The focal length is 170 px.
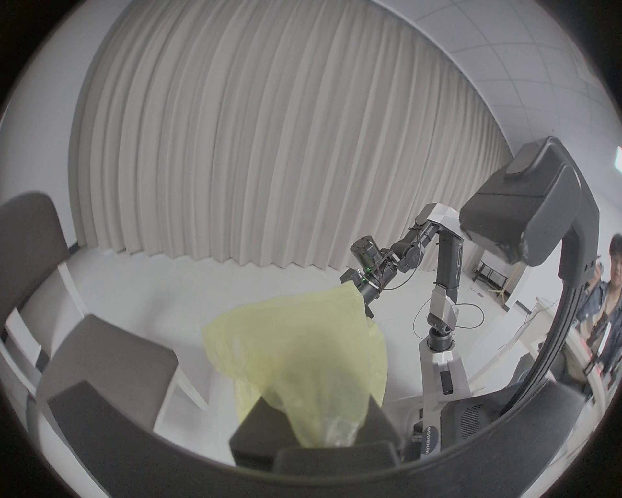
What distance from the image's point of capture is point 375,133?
1150mm

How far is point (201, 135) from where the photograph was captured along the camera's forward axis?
886 millimetres

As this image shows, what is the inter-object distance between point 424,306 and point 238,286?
1720 millimetres

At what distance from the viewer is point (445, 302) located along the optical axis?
43.9 cm

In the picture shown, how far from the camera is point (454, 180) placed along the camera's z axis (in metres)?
1.302

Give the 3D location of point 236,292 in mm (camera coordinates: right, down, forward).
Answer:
(-527, 300, 1117)

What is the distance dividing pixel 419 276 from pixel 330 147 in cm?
197.7

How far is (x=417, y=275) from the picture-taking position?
6.770ft

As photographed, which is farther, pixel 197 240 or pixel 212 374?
pixel 197 240

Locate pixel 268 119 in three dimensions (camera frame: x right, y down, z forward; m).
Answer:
(-0.300, -0.940, 0.990)

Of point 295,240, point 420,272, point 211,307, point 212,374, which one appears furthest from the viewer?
point 420,272

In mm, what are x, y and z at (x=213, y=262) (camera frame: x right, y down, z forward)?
(-846, 107, 1343)

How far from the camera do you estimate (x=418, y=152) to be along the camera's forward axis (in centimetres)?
122.2

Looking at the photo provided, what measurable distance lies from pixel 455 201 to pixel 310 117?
167.9cm

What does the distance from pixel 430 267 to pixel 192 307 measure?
108.99 inches

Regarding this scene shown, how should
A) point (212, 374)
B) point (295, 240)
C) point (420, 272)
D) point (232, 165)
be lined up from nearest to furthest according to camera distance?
1. point (212, 374)
2. point (232, 165)
3. point (295, 240)
4. point (420, 272)

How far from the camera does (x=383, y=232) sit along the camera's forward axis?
61.46 inches

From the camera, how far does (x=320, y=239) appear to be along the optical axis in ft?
5.022

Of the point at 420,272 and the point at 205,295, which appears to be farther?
the point at 420,272

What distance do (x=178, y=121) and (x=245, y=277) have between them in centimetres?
129.4

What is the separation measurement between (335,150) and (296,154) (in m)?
0.304

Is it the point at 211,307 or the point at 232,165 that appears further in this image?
the point at 232,165

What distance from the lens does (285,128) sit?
101.2 cm
